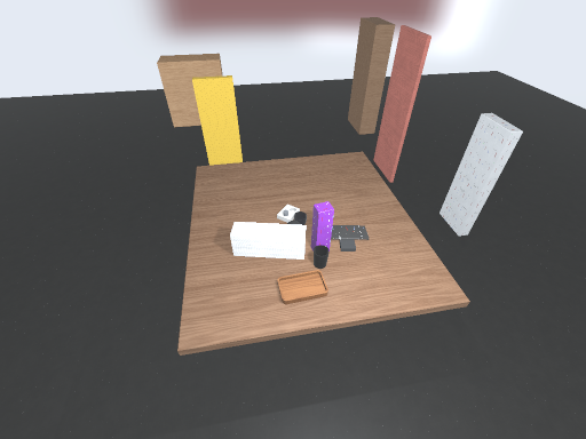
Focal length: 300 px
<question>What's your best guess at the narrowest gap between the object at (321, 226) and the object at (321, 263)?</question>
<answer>1.2 centimetres</answer>
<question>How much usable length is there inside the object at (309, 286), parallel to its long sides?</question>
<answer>12.8 centimetres</answer>
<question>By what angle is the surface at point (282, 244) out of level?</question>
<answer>89°</answer>
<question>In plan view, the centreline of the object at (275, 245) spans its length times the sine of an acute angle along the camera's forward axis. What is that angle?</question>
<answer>4°</answer>
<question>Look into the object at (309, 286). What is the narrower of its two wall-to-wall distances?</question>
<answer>7.7 centimetres</answer>
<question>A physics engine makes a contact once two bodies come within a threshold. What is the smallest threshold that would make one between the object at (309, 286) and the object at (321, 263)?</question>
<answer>1.8 centimetres</answer>
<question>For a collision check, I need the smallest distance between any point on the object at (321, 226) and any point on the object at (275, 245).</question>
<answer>2.0 centimetres</answer>
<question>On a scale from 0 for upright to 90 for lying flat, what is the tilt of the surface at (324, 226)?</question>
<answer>0°</answer>
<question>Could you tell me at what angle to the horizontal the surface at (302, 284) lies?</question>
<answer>0°</answer>
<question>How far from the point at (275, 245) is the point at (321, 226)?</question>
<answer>15.6 centimetres</answer>
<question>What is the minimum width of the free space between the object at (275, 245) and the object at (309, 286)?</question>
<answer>6.3 centimetres</answer>
